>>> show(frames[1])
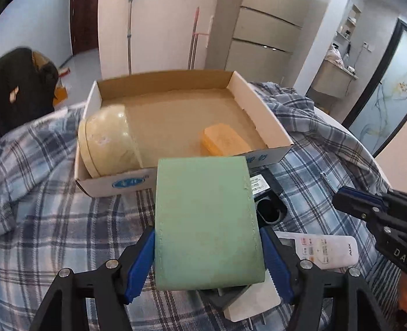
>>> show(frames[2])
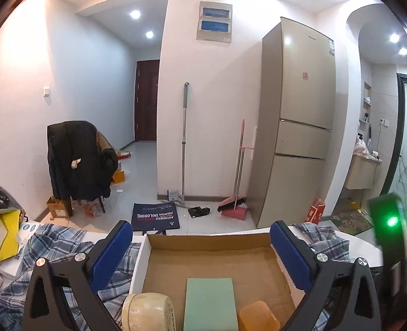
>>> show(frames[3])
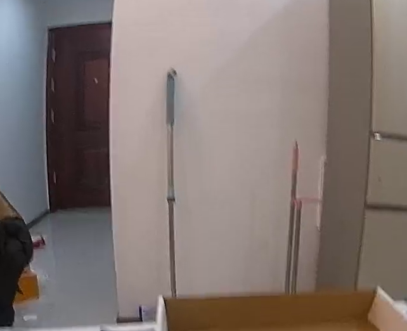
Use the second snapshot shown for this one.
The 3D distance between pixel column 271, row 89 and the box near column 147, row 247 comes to 133.8 cm.
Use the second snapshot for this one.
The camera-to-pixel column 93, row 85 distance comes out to 197.4 cm.
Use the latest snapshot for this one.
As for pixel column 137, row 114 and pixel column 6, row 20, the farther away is pixel column 6, row 20.
